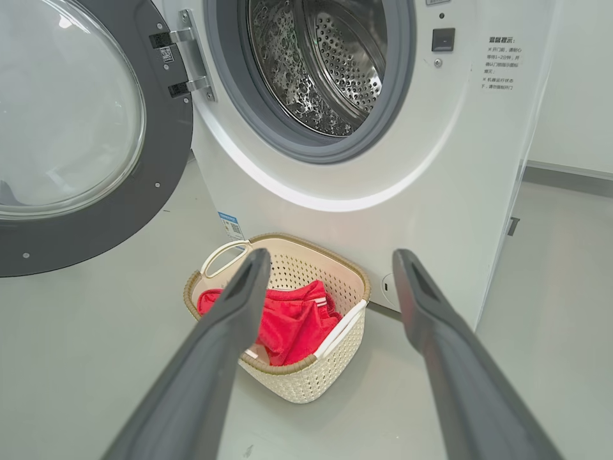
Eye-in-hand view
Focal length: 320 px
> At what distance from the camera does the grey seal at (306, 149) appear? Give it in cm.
~52.8 cm.
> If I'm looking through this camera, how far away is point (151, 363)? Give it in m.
~0.615 m.
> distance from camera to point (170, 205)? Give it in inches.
~46.8 in.
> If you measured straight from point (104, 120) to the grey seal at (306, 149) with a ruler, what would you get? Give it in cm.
~29.3 cm.
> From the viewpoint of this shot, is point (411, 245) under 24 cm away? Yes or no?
No.
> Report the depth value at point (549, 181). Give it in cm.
~90.9 cm.
